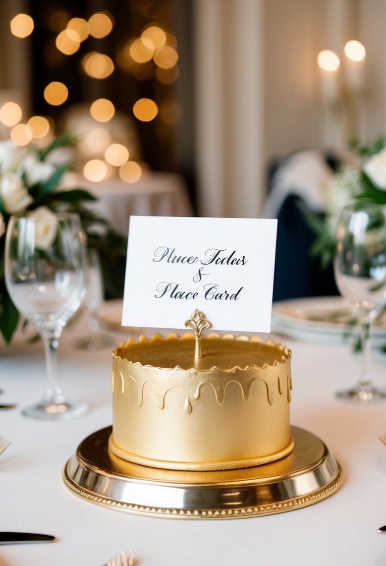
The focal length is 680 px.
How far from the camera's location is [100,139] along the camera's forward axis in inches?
217

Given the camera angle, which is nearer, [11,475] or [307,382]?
[11,475]

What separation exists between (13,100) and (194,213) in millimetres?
1981

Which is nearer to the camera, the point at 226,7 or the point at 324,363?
the point at 324,363

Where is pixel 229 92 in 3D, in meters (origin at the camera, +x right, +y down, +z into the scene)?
(0.34, -1.79, 6.43)

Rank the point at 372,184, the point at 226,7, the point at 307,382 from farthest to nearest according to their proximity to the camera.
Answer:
the point at 226,7 > the point at 372,184 > the point at 307,382

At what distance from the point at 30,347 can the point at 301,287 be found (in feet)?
5.71

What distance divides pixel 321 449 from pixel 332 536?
0.46ft

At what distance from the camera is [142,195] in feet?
14.1

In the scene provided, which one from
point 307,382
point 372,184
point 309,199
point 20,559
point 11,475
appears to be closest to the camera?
point 20,559

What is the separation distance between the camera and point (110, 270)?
1.46 metres

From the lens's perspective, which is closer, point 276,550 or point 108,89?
point 276,550

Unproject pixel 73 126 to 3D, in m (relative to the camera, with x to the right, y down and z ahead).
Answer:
(-0.96, -1.25, 5.48)

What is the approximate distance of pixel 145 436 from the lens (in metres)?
0.64

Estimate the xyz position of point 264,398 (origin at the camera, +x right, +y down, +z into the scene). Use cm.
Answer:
(7, 11, 63)

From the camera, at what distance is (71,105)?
7196mm

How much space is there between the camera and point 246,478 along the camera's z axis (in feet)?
2.01

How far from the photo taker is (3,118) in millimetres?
6044

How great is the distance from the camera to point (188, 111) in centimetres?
665

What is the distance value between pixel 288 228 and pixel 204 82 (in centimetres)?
410

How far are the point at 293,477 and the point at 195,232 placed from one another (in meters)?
0.25

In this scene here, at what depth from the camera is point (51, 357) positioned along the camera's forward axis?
988 mm

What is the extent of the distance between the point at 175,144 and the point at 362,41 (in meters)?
2.01
